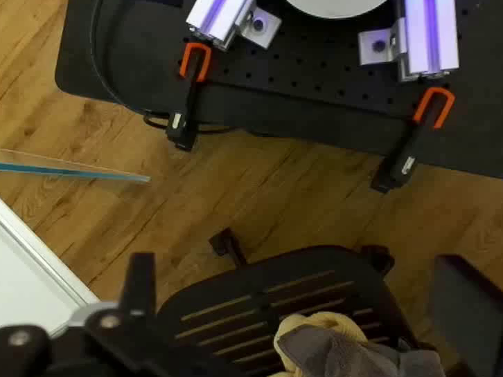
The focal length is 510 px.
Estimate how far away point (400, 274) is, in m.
1.252
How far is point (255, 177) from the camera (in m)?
1.306
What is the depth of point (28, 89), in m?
1.401
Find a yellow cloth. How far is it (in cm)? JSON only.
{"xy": [335, 322], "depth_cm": 77.0}
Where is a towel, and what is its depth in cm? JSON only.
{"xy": [326, 351], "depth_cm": 72.2}
